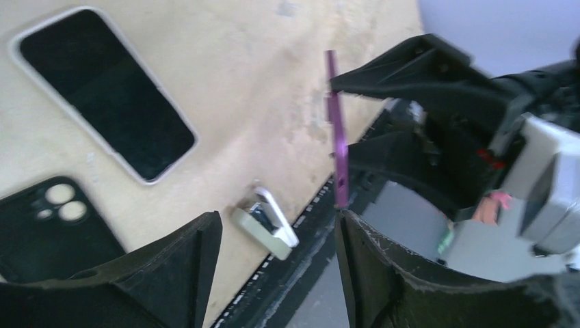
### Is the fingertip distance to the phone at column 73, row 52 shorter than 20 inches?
Yes.

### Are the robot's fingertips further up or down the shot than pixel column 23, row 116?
Down.

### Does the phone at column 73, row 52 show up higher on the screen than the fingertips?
Yes.

